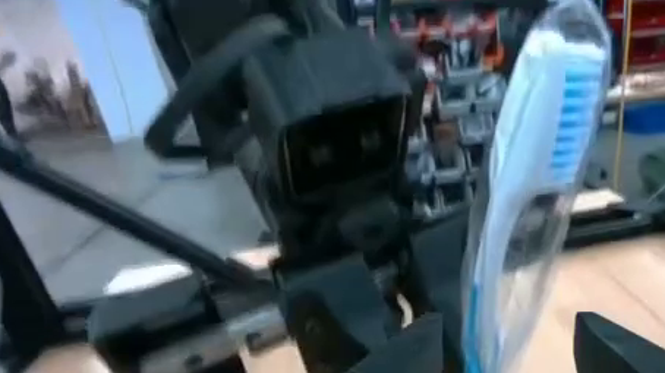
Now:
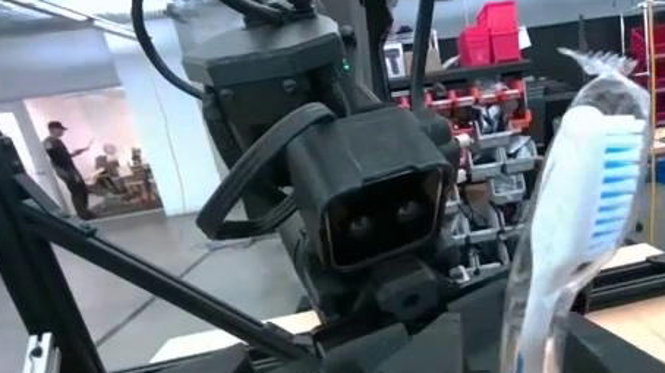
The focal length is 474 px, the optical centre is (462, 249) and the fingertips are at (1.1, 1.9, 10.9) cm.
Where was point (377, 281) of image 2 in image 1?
[338, 212]
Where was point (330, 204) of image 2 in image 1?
[288, 130]
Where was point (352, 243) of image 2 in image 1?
[312, 171]
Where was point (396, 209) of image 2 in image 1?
[358, 140]
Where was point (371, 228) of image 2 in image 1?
[332, 157]
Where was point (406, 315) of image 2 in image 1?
[367, 246]
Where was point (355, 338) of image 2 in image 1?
[315, 269]
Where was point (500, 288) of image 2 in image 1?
[462, 224]
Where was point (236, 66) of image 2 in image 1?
out of view
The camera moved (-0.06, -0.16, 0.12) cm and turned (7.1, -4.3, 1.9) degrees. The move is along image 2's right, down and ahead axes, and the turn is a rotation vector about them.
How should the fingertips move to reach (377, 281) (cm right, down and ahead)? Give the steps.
In image 1: (338, 212)
Lens distortion: small
Without the rotation = (338, 212) rotated by (-7.1, 4.3, -1.9) degrees = (375, 274)
Disparity in y = 274 - 281 = -7 px, too small to triangulate
Estimated depth ≈ 18.4 cm
Right of the camera = (x - centre x) × depth / focal length = (377 - 462) × 18.4 / 474 = -3.3 cm
Down from the camera = (y - centre y) × depth / focal length = (281 - 249) × 18.4 / 474 = 1.2 cm
Offset = (right, down, depth) - fingertips = (-3.3, 1.2, 18.4) - (1.1, 1.9, 10.9) = (-4.4, -0.7, 7.5) cm
Between the fingers? no
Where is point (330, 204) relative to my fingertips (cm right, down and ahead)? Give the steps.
In image 1: (288, 130)
Lens distortion: small
Without the rotation = (288, 130) rotated by (-7.1, 4.3, -1.9) degrees = (328, 198)
Disparity in y = 198 - 204 = -6 px, too small to triangulate
Estimated depth ≈ 15.7 cm
Right of the camera = (x - centre x) × depth / focal length = (330 - 462) × 15.7 / 474 = -4.4 cm
Down from the camera = (y - centre y) × depth / focal length = (204 - 249) × 15.7 / 474 = -1.5 cm
Offset = (right, down, depth) - fingertips = (-4.4, -1.5, 15.7) - (1.1, 1.9, 10.9) = (-5.5, -3.4, 4.8) cm
Between the fingers? no
